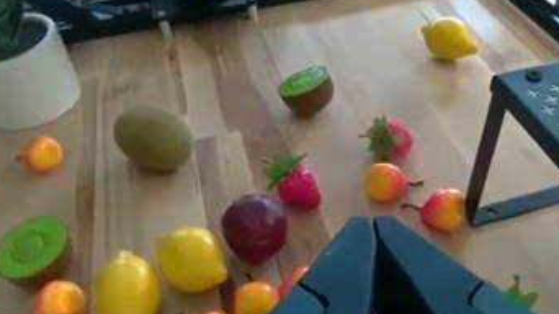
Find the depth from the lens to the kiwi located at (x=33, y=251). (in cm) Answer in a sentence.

In camera coordinates, the kiwi located at (x=33, y=251) has a depth of 36.6 cm.

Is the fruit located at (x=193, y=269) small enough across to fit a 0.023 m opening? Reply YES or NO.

NO

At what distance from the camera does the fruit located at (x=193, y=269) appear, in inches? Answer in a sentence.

From the viewpoint of this photo, the fruit located at (x=193, y=269) is 13.9 in away.

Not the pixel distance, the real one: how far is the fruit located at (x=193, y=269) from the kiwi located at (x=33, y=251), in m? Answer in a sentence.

The distance separating the fruit located at (x=193, y=269) and the kiwi located at (x=33, y=251) is roughly 0.116 m.

